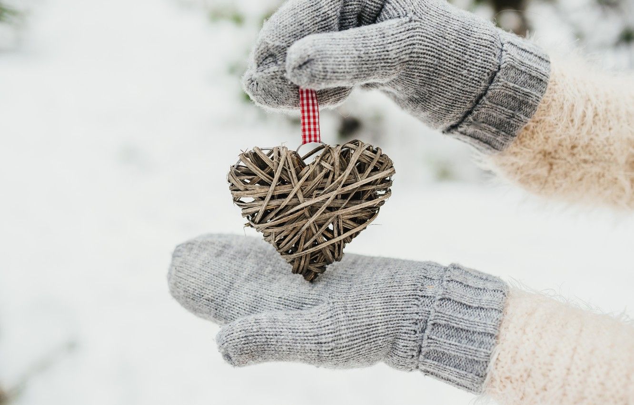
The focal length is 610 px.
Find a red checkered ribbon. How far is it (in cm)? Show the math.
Pixel: (309, 116)
Edge pixels: (307, 89), (311, 141)
Size in the image = √((311 - 307)² + (141 - 89)²) = 52 px
Actual size ≈ 3.8 cm
Depth = focal length × actual size / size in the image = 610 × 3.8 / 52 = 44.6 cm
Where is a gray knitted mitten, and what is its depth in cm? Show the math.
Pixel: (341, 308)
Edge pixels: (168, 280), (496, 331)
Size in the image = √((496 - 168)² + (331 - 280)²) = 332 px
Actual size ≈ 24.3 cm
Depth = focal length × actual size / size in the image = 610 × 24.3 / 332 = 44.6 cm
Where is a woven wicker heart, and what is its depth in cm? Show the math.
Pixel: (312, 198)
Edge pixels: (236, 204), (389, 190)
Size in the image = √((389 - 236)² + (204 - 190)²) = 154 px
Actual size ≈ 11.0 cm
Depth = focal length × actual size / size in the image = 610 × 11.0 / 154 = 43.6 cm
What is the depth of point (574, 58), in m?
0.506
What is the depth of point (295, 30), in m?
0.419
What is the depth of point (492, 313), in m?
0.432
